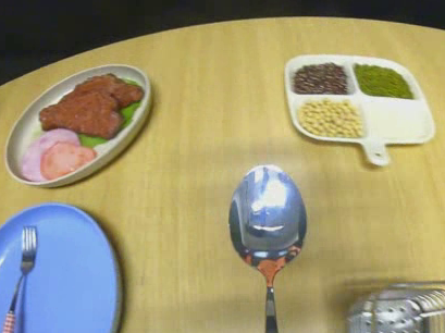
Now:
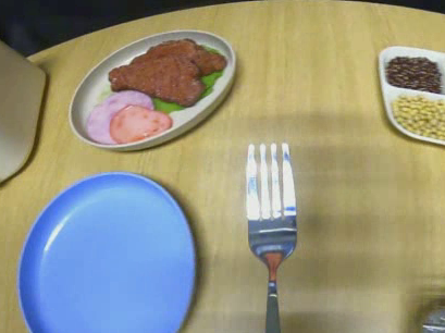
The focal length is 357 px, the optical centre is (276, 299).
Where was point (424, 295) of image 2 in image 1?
[348, 289]
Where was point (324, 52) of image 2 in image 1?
[235, 71]
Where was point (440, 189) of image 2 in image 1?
[352, 185]
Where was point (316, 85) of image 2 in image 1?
[227, 103]
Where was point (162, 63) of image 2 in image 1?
[86, 99]
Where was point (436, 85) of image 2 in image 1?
[342, 87]
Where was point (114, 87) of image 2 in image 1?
[44, 127]
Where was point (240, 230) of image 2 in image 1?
[162, 249]
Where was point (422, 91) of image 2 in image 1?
[327, 95]
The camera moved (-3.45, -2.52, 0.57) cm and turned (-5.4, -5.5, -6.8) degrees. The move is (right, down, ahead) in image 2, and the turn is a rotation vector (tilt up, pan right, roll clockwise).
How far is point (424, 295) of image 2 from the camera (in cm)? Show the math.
In image 1: (348, 289)
Lens distortion: too large to triangulate
Estimated depth ≈ 28.8 cm
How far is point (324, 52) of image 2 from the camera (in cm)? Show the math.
In image 1: (235, 71)
Lens distortion: too large to triangulate
Estimated depth ≈ 31.0 cm
